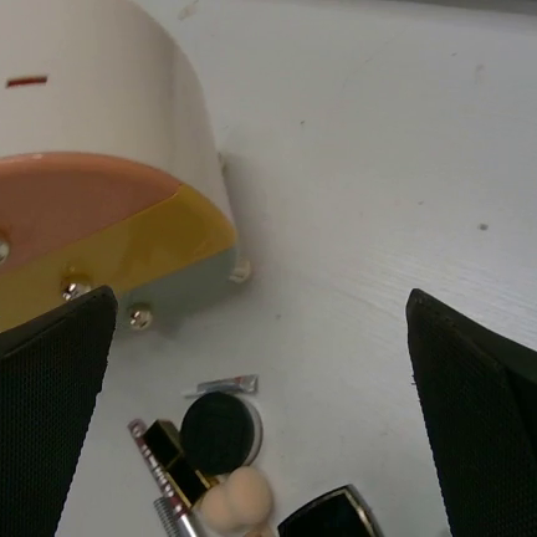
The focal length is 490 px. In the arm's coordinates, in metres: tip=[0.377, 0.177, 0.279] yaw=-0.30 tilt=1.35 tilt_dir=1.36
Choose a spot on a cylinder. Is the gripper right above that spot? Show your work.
Cylinder: at (57, 78)
Spot straight below the gripper: (390, 407)
Gap right in the image ~ -0.139 m
Gap up in the image ~ 0.156 m
Image right, in the arm's axes = (cos(yaw), sin(yaw)) = (cos(-0.30), sin(-0.30)) = (0.955, -0.296)
Image up, in the arm's axes = (-sin(yaw), cos(yaw)) = (0.296, 0.955)
Move = gap right * image right + gap up * image up = -0.139 * (0.955, -0.296) + 0.156 * (0.296, 0.955) = (-0.087, 0.190) m
New position = tip + move = (0.377, 0.177) + (-0.087, 0.190) = (0.290, 0.367) m
Length of the move = sqrt((-0.087)**2 + 0.190**2) = 0.209 m
Lined up (within 0.02 m)? 0.209 >= 0.02, so no
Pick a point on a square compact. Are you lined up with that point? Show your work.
Square compact: at (336, 516)
Spot straight below the gripper: (390, 407)
Gap right in the image ~ -0.042 m
Gap up in the image ~ -0.075 m
Image right, in the arm's axes = (cos(yaw), sin(yaw)) = (cos(-0.30), sin(-0.30)) = (0.955, -0.296)
Image up, in the arm's axes = (-sin(yaw), cos(yaw)) = (0.296, 0.955)
Move = gap right * image right + gap up * image up = -0.042 * (0.955, -0.296) + (-0.075) * (0.296, 0.955) = (-0.062, -0.059) m
New position = tip + move = (0.377, 0.177) + (-0.062, -0.059) = (0.315, 0.118) m
Length of the move = sqrt((-0.062)**2 + (-0.059)**2) = 0.086 m
Lined up (within 0.02 m)? 0.086 >= 0.02, so no
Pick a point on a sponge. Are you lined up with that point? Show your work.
Sponge: at (236, 501)
Spot straight below the gripper: (390, 407)
Gap right in the image ~ -0.112 m
Gap up in the image ~ -0.066 m
Image right, in the arm's axes = (cos(yaw), sin(yaw)) = (cos(-0.30), sin(-0.30)) = (0.955, -0.296)
Image up, in the arm's axes = (-sin(yaw), cos(yaw)) = (0.296, 0.955)
Move = gap right * image right + gap up * image up = -0.112 * (0.955, -0.296) + (-0.066) * (0.296, 0.955) = (-0.126, -0.030) m
New position = tip + move = (0.377, 0.177) + (-0.126, -0.030) = (0.251, 0.147) m
Length of the move = sqrt((-0.126)**2 + (-0.030)**2) = 0.130 m
Lined up (within 0.02 m)? 0.130 >= 0.02, so no
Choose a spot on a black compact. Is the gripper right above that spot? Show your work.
Black compact: at (220, 429)
Spot straight below the gripper: (390, 407)
Gap right in the image ~ -0.130 m
Gap up in the image ~ -0.016 m
Image right, in the arm's axes = (cos(yaw), sin(yaw)) = (cos(-0.30), sin(-0.30)) = (0.955, -0.296)
Image up, in the arm's axes = (-sin(yaw), cos(yaw)) = (0.296, 0.955)
Move = gap right * image right + gap up * image up = -0.130 * (0.955, -0.296) + (-0.016) * (0.296, 0.955) = (-0.129, 0.023) m
New position = tip + move = (0.377, 0.177) + (-0.129, 0.023) = (0.248, 0.200) m
Length of the move = sqrt((-0.129)**2 + 0.023**2) = 0.131 m
Lined up (within 0.02 m)? 0.131 >= 0.02, so no
